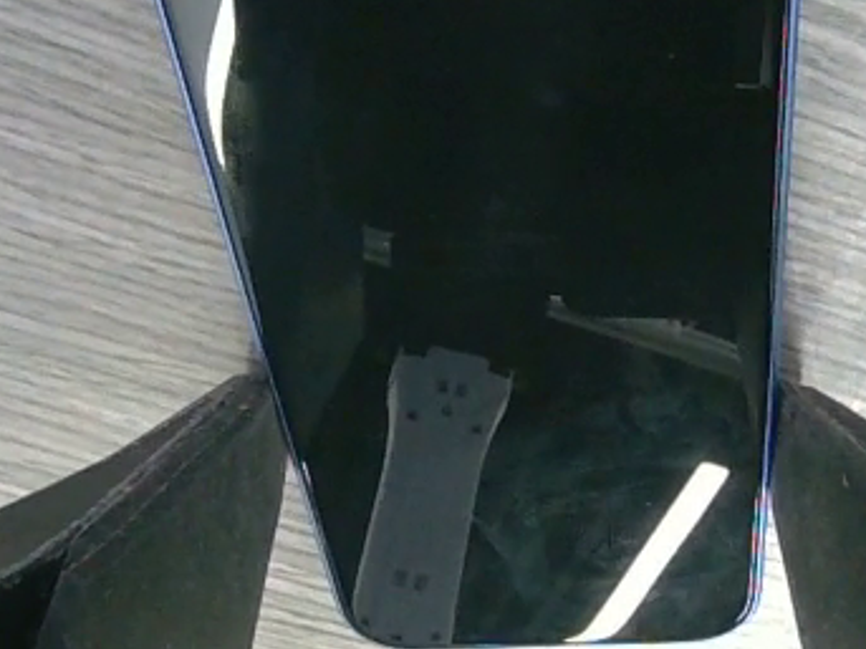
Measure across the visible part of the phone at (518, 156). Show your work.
Real span ≈ 7.3 cm
Edge pixels: (206, 159), (787, 154)
Apparent span = √((787 - 206)² + (159 - 154)²) = 581 px
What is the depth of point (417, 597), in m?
0.167
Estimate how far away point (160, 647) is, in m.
0.098
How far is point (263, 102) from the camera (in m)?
0.121
